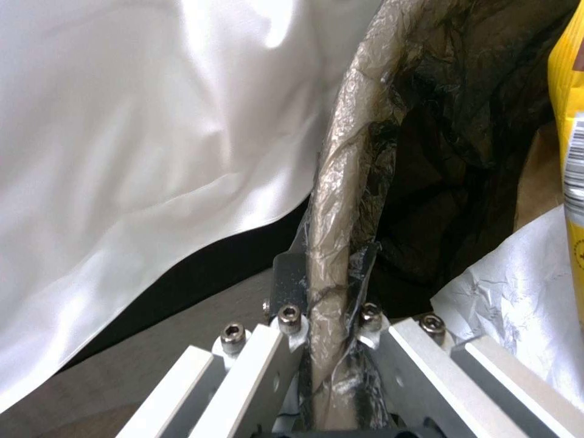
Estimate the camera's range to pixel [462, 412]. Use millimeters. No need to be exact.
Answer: Around 63 millimeters.
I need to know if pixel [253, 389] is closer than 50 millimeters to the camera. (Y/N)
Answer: N
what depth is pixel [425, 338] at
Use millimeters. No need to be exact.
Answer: That's 82 millimeters.
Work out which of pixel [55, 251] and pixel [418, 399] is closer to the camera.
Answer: Should be pixel [418, 399].
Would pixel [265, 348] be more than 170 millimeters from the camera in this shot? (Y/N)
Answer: N
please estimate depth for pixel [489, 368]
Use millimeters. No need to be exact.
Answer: The camera is 74 millimeters from pixel [489, 368].
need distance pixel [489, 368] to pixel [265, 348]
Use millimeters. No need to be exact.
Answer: approx 58 millimeters
